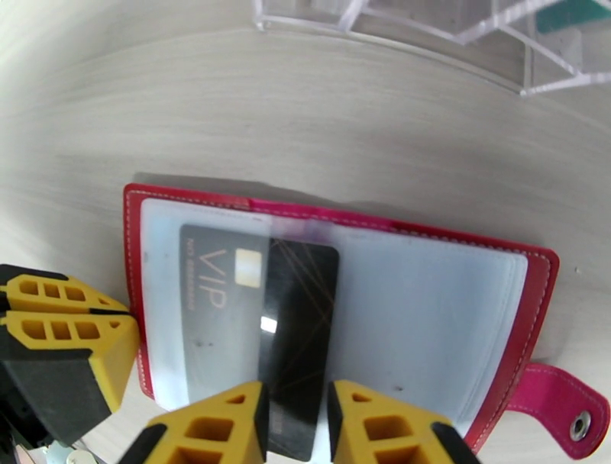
**Question:** The spot at pixel (180, 257) to the open red card holder at (527, 304), how far?
**Answer:** 113 mm

**Question:** If I drew a straight line from the black card at (298, 320) to the spot at pixel (406, 172), how long would it be?
**Answer:** 54 mm

**Question:** Is the gap between the camera and the open red card holder at (527, 304) smaller than 60 mm?
**Answer:** no

**Question:** What's the distance from my viewpoint to the spot at pixel (156, 172)?
**Answer:** 112 mm

